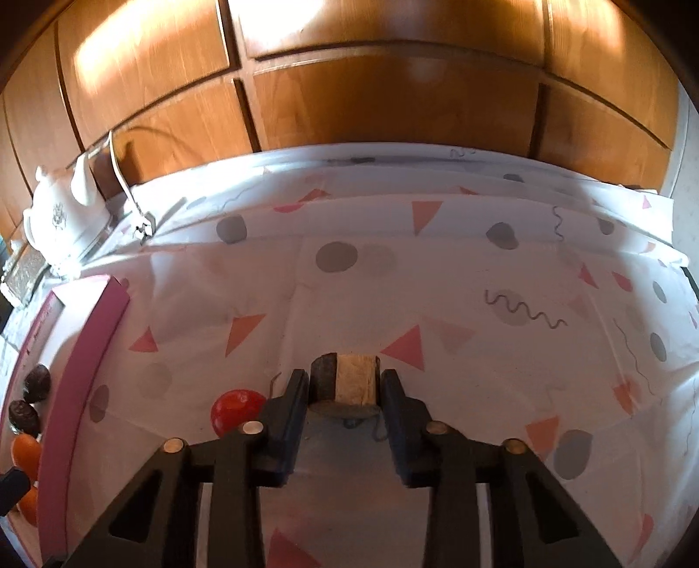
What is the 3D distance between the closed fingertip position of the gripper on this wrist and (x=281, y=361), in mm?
41

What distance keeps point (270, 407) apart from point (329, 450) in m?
0.044

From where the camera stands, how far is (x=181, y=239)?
227 millimetres

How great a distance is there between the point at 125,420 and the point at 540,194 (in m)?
0.434

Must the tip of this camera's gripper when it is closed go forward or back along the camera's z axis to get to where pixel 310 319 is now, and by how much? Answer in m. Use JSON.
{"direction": "forward", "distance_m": 0.034}

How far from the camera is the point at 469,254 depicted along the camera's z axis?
0.611 feet

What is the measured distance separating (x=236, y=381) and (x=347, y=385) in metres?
0.072

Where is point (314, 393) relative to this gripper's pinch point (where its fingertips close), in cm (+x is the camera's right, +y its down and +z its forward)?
(-1.3, 0.0, -2.1)

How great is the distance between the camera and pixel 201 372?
0.144 metres

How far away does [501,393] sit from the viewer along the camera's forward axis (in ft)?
0.397

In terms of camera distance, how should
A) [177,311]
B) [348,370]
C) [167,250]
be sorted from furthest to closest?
[167,250] → [177,311] → [348,370]

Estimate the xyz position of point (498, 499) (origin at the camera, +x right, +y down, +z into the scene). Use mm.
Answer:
(44, 56, 52)

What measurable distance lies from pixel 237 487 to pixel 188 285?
0.589ft

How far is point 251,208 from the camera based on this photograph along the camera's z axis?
0.251 meters

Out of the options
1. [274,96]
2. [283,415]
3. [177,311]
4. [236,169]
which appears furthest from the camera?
[236,169]

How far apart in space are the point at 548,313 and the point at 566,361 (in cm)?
3.8

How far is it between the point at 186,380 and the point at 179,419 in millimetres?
26

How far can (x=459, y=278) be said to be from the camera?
0.173m

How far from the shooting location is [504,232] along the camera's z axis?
192mm

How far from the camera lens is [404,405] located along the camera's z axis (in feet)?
0.300

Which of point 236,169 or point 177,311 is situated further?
point 236,169

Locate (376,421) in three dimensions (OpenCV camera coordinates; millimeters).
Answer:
(16, 57, 122)

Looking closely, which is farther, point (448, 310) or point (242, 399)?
point (448, 310)

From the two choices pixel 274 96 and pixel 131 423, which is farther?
pixel 274 96

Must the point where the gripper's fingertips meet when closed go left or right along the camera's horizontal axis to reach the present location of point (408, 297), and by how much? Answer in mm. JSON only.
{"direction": "right", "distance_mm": 40}

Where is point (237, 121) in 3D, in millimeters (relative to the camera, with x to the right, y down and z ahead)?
(-141, -245, 278)

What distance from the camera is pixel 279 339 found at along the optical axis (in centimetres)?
15.6
